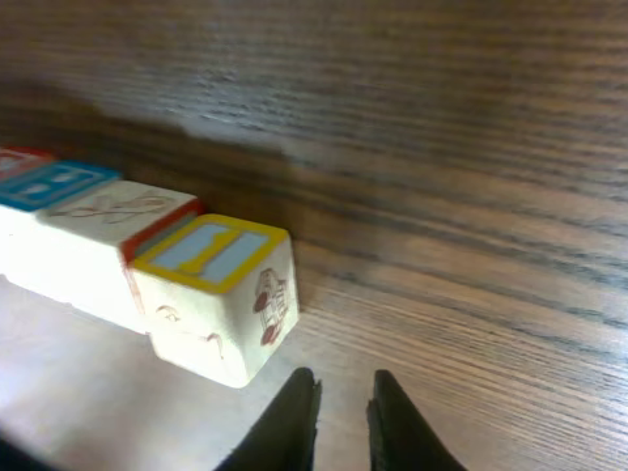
How far does the surface at (30, 196) sit from the surface at (182, 376)?
[1] 0.056 metres
[2] 0.171 metres
[3] 0.098 metres
-> [3] 0.098 metres
How far does the surface at (258, 249) sit from the surface at (66, 143)?
[1] 0.044 metres
[2] 0.084 metres
[3] 0.012 metres
[4] 0.023 metres
-> [2] 0.084 metres
How far does the surface at (586, 206) sit from the surface at (401, 37)?
[1] 0.026 metres
[2] 0.047 metres
[3] 0.084 metres
-> [2] 0.047 metres
How far back from the lens is the surface at (66, 143)?
[1] 0.062 metres
[2] 0.145 metres
[3] 0.094 metres
-> [2] 0.145 metres
Give me the range from the camera to the surface at (258, 249).
[1] 0.108 metres
[2] 0.168 metres
[3] 0.261 metres
[4] 0.406 metres
-> [1] 0.108 metres
what depth is the surface at (246, 255) at
[1] 0.106 metres
[2] 0.185 metres
[3] 0.323 metres
-> [1] 0.106 metres
Could you estimate how far the surface at (182, 376) is from the camera?
[1] 0.187 metres
[2] 0.312 metres
-> [1] 0.187 metres
